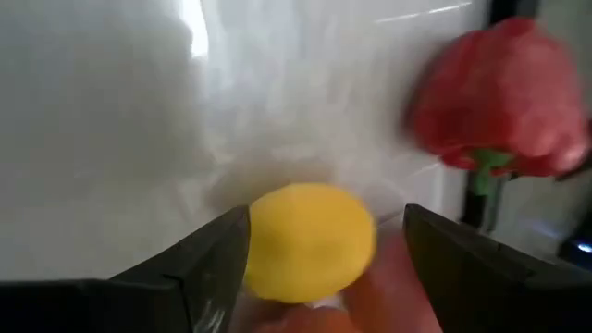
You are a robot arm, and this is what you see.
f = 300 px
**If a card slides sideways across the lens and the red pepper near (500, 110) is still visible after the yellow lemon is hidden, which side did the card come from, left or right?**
Left.

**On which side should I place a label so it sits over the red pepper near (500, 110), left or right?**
Right.

